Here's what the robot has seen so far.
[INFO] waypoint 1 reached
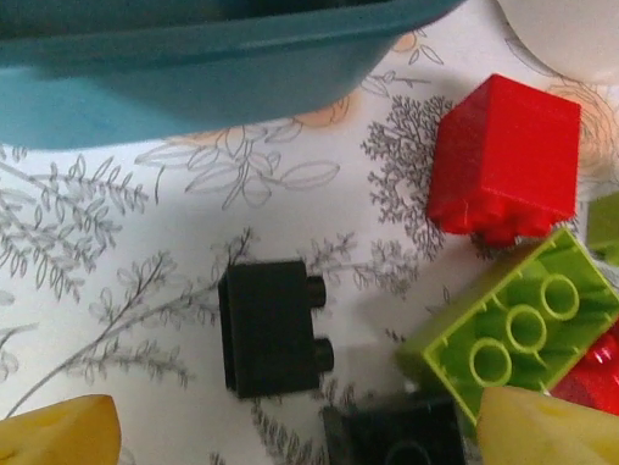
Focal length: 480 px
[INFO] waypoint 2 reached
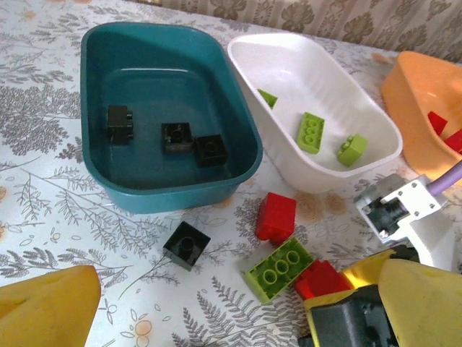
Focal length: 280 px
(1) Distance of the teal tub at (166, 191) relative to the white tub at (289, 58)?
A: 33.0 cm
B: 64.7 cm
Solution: A
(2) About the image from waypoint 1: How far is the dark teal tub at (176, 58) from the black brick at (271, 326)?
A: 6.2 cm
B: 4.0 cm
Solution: A
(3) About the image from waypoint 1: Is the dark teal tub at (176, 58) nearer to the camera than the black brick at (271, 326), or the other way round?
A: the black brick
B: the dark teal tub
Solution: B
